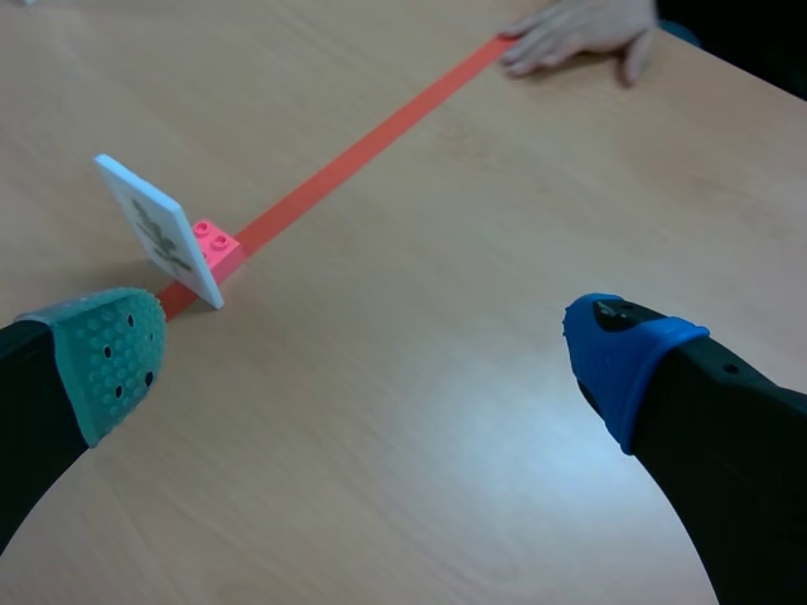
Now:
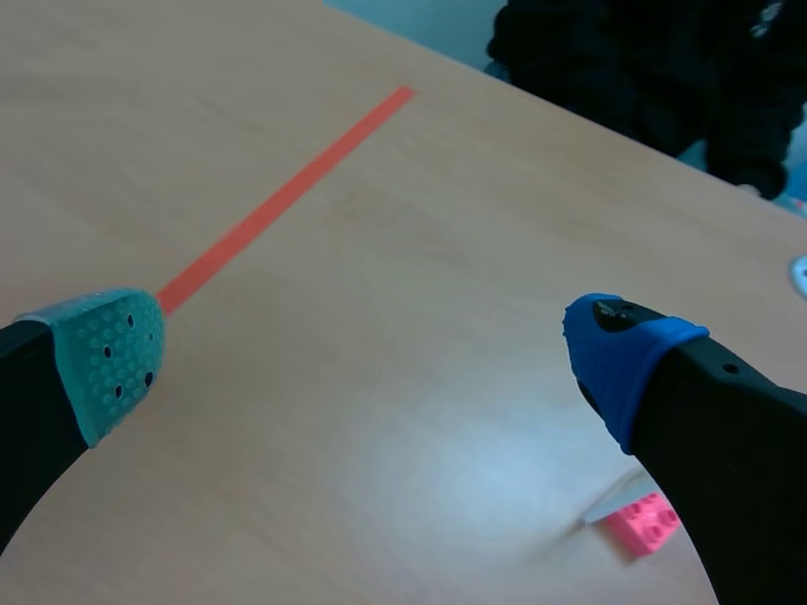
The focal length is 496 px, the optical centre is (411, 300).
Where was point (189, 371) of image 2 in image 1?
[282, 303]
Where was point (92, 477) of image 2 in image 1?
[184, 397]
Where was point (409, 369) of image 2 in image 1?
[510, 327]
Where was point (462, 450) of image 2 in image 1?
[562, 421]
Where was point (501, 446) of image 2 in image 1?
hidden
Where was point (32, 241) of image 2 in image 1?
[137, 157]
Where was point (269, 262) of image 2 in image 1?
[368, 198]
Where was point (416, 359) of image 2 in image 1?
[519, 317]
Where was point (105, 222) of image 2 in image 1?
[207, 143]
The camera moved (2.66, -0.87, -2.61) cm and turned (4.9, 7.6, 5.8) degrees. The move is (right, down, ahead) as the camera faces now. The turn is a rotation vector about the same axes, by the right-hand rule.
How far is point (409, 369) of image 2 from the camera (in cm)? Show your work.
Match in image 1: (510, 327)
Lens distortion: small
With the camera's turn undone = (510, 327) rotated by (-4.9, -7.6, -5.8) degrees = (448, 362)
Disparity in x = 448 - 409 = 39 px
Pixels from centre = 448 - 411 = 37 px
Depth = (focal length * move right - pixels from centre * move ahead) / disparity = (496 * 2.66 - 37 * (-2.61)) / 39 = (1319.36 - (-96.57)) / 39 = 1415.93 / 39 = 36.3 cm
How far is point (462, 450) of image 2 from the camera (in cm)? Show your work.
Match in image 1: (562, 421)
Lens distortion: small
With the camera's turn undone = (562, 421) rotated by (-4.9, -7.6, -5.8) degrees = (509, 450)
Disparity in x = 509 - 462 = 47 px
Pixels from centre = 509 - 411 = 98 px
Depth = (focal length * move right - pixels from centre * move ahead) / disparity = (496 * 2.66 - 98 * (-2.61)) / 47 = (1319.36 - (-255.78)) / 47 = 1575.14 / 47 = 33.5 cm
